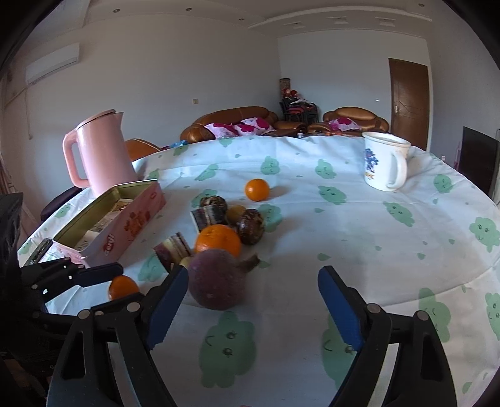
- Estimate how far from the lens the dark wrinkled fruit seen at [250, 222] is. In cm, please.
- ~20.4 cm
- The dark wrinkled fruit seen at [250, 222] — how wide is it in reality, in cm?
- ~3.0 cm
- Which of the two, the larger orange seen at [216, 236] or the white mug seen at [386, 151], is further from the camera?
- the white mug
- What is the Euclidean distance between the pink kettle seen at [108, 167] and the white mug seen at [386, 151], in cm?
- ~59.1 cm
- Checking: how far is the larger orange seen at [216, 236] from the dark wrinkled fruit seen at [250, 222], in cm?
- ~4.1 cm
